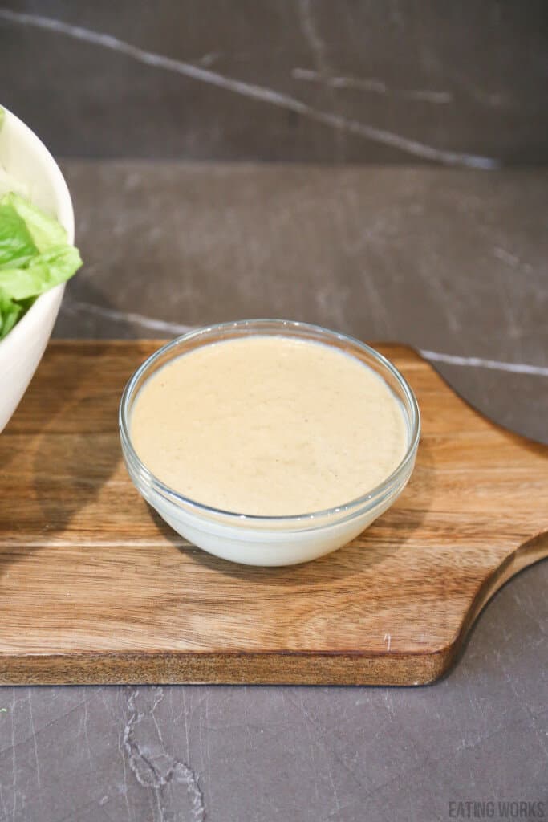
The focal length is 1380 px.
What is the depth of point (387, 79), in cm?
79.4
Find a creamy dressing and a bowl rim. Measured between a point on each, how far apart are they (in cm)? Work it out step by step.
Creamy dressing: at (268, 425), depth ~ 53.7 cm
Bowl rim: at (261, 518), depth ~ 48.6 cm
Difference across the image ~ 3.2 cm
Depth difference = 53.7 - 48.6 = 5.1 cm
Distance = sqrt(difference across the image**2 + depth difference**2) = sqrt(3.2**2 + 5.1**2) = 6.0 cm
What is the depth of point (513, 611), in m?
0.543
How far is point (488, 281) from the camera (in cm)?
75.8
